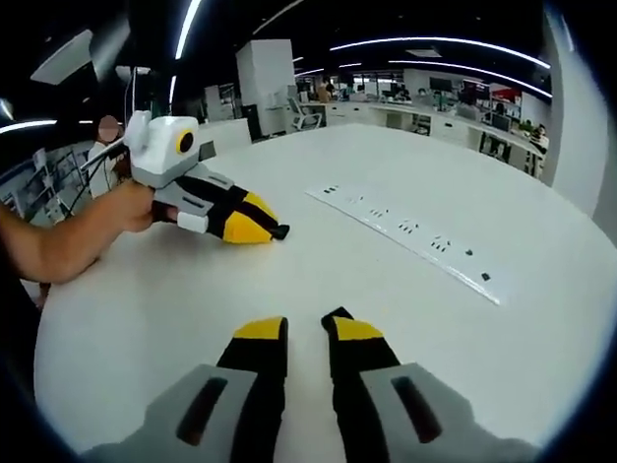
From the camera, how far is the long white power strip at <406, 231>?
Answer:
Roughly 8.1 inches
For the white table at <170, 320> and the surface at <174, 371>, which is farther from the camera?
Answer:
The white table at <170, 320>
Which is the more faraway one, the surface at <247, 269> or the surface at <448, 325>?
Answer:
The surface at <247, 269>
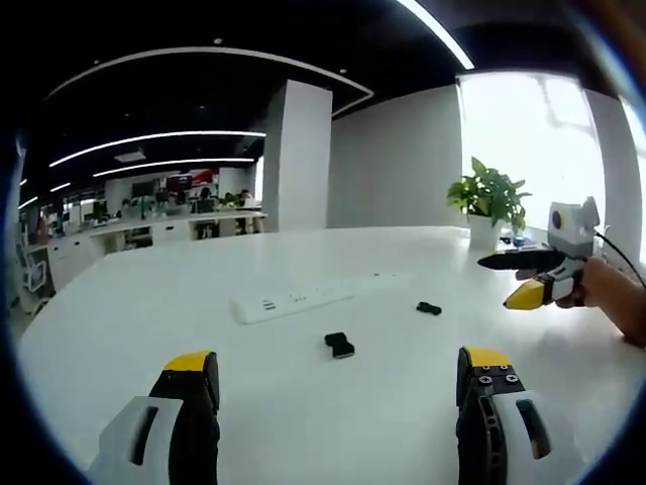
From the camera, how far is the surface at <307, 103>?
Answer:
Roughly 91.6 inches
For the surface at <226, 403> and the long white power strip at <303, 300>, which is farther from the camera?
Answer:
The long white power strip at <303, 300>
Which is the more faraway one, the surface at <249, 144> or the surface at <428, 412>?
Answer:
The surface at <249, 144>
